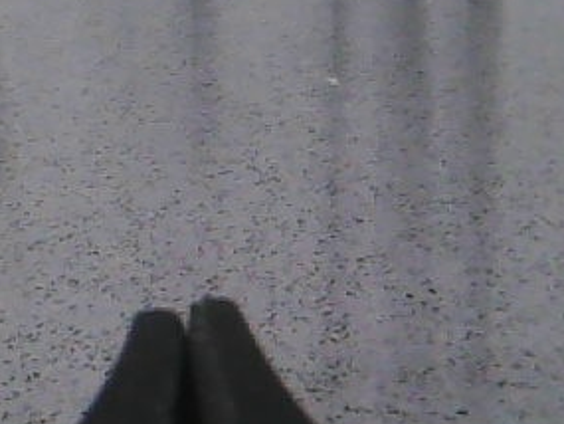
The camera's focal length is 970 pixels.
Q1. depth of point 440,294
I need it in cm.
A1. 30.5 centimetres

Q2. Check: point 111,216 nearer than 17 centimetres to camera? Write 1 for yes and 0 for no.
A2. 0

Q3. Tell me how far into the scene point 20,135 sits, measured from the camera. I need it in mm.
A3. 434 millimetres

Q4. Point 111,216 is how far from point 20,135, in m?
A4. 0.101 metres

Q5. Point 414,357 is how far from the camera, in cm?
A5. 27.9 centimetres

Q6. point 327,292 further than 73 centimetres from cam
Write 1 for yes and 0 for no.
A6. 0

